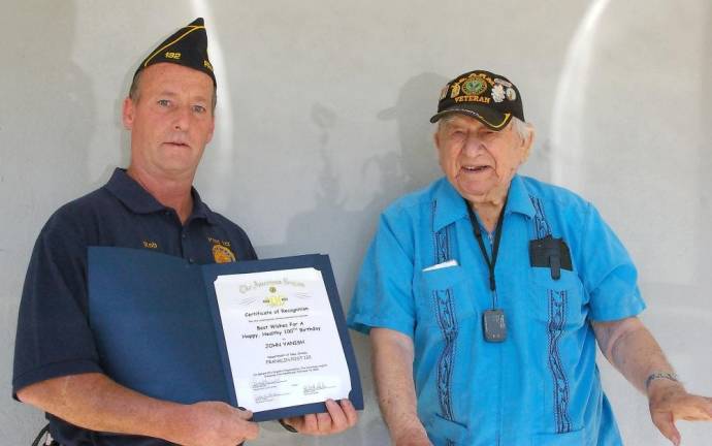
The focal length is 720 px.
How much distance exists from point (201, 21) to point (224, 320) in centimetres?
97

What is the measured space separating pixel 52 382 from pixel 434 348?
3.53ft

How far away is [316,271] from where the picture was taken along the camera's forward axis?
192 centimetres

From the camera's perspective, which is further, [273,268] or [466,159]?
[466,159]

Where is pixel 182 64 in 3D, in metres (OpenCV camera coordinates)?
(-0.49, -0.45, 2.03)

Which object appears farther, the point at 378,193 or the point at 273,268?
the point at 378,193

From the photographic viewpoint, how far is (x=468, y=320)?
83.7 inches

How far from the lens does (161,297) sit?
5.63ft

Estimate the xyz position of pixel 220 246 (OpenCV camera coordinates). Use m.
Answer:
(-0.39, 0.07, 2.06)

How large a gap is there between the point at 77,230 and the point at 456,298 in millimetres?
1072

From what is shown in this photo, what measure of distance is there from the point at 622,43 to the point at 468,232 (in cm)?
117

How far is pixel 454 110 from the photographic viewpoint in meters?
2.19

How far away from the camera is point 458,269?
2.17m

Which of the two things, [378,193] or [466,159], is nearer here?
[466,159]

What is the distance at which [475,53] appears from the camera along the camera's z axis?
2725 mm

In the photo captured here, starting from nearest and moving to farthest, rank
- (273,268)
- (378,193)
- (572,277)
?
(273,268), (572,277), (378,193)

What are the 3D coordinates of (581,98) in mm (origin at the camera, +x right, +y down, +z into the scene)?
(874, -482, 2783)

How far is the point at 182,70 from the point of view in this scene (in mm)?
2025

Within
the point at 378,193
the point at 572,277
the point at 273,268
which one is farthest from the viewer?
the point at 378,193

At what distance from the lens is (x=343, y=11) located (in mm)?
2584

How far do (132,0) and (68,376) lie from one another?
52.3 inches

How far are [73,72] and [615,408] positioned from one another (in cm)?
226

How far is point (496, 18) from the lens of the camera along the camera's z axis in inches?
108
